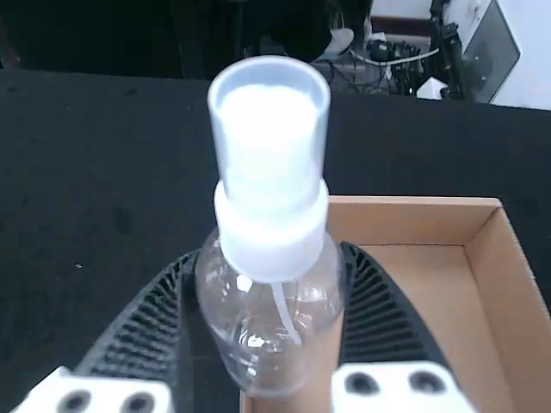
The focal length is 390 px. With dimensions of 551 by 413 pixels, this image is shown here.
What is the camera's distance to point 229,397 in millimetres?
243

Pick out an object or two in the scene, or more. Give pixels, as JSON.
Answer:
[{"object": "clear spray bottle", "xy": [258, 335]}]

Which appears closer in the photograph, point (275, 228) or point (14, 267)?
point (275, 228)

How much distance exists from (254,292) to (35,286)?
8.79 inches

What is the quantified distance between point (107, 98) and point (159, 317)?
327mm

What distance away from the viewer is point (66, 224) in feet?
0.963

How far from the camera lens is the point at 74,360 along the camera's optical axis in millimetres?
245

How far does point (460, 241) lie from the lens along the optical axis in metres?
0.299

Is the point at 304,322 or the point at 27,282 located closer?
the point at 304,322

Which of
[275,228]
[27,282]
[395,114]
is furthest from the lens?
[395,114]

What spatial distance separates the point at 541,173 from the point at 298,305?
0.323 metres

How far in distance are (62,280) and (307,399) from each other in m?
0.181

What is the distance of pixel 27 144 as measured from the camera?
0.342m

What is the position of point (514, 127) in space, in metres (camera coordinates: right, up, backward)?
(0.229, 0.070, -0.368)

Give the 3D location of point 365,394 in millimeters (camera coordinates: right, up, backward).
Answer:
(19, -38, -78)

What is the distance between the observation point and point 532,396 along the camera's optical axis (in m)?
0.228

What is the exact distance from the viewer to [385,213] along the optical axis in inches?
10.87

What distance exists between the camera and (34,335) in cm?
25.2
